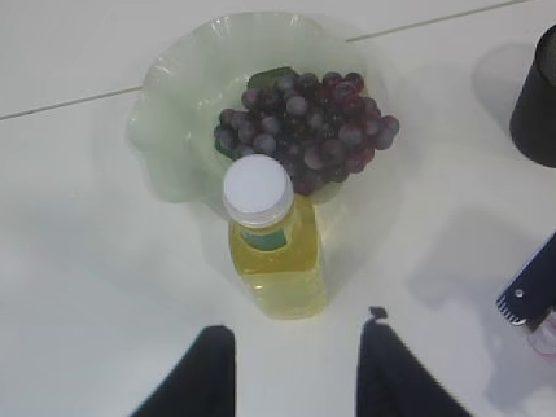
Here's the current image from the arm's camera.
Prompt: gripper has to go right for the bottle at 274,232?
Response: no

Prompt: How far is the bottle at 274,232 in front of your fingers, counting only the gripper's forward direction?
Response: Roughly 25.8 cm ahead of the tips.

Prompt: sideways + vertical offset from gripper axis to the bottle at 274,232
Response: Move the gripper 1.1 cm to the left and 8.1 cm down.

